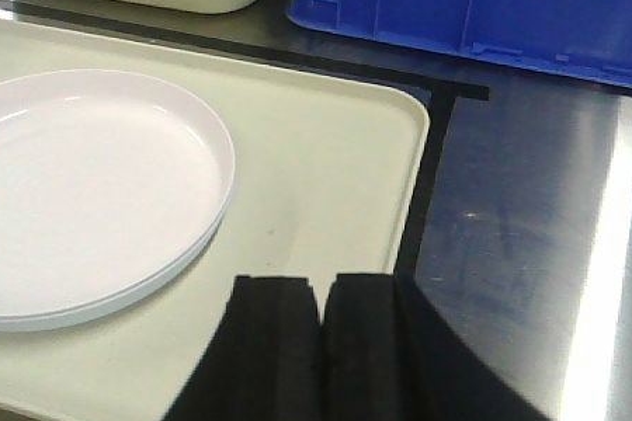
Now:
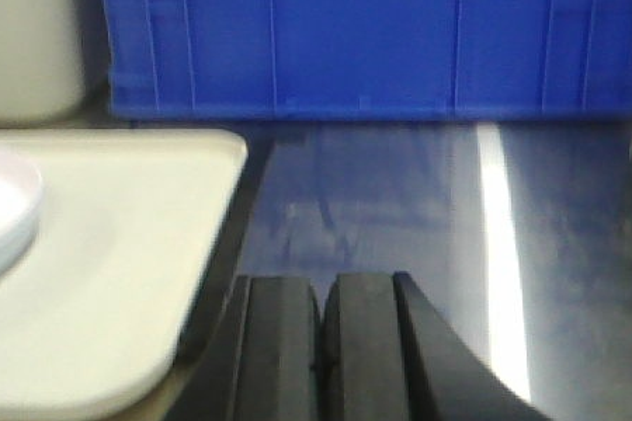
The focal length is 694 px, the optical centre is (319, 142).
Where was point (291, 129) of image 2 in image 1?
[475, 77]
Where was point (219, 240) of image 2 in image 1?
[396, 247]
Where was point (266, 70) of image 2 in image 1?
[459, 6]
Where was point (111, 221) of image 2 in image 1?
[294, 198]
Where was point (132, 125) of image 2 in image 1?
[310, 42]
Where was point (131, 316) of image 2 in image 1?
hidden
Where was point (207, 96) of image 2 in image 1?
[391, 21]
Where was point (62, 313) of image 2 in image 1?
hidden
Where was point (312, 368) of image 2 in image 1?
on the gripper
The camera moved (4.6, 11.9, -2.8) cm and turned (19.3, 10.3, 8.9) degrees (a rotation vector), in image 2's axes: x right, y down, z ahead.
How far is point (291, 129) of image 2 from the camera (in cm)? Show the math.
Match in image 1: (475, 77)
Lens distortion: small
Without the rotation = (475, 77) rotated by (-19.3, -10.3, -8.9) degrees = (355, 299)
Disparity in y = 299 - 129 = 170 px
Pixels from centre = 299 - 142 = 157 px
Depth = (focal length * move down - pixels from centre * move ahead) / disparity = (694 * 11.9 - 157 * (-2.8)) / 170 = (8258.6 - (-439.6)) / 170 = 8698.2 / 170 = 51.2 cm
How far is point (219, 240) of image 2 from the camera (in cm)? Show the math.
Match in image 1: (396, 247)
Lens distortion: small
Without the rotation = (396, 247) rotated by (-19.3, -10.3, -8.9) degrees = (308, 502)
Disparity in y = 502 - 240 = 262 px
Pixels from centre = 502 - 142 = 360 px
Depth = (focal length * move down - pixels from centre * move ahead) / disparity = (694 * 11.9 - 360 * (-2.8)) / 262 = (8258.6 - (-1008)) / 262 = 9266.6 / 262 = 35.4 cm
